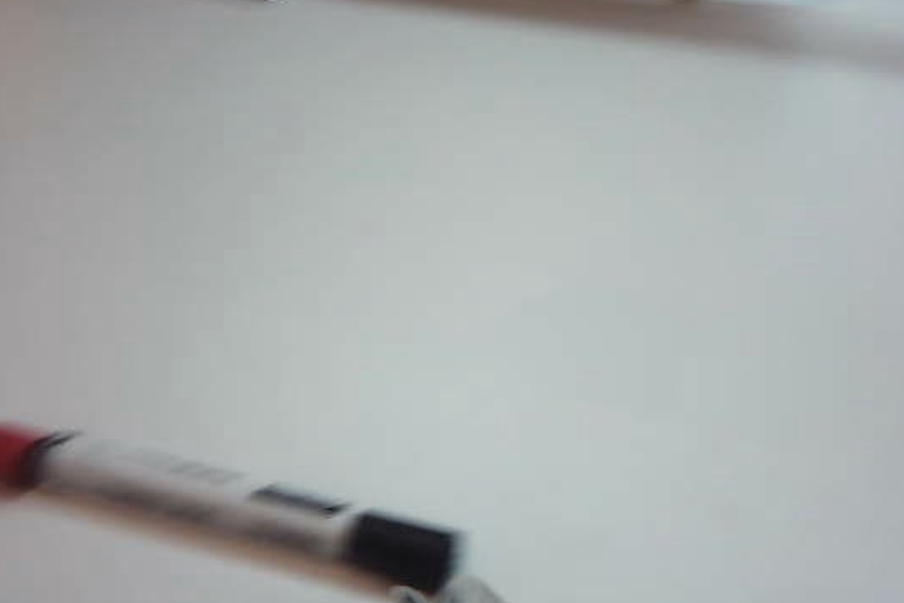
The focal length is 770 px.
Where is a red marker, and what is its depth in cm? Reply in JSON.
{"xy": [410, 553], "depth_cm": 22.1}
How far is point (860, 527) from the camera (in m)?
0.242
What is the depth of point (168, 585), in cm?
22.6
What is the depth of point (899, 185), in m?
0.408
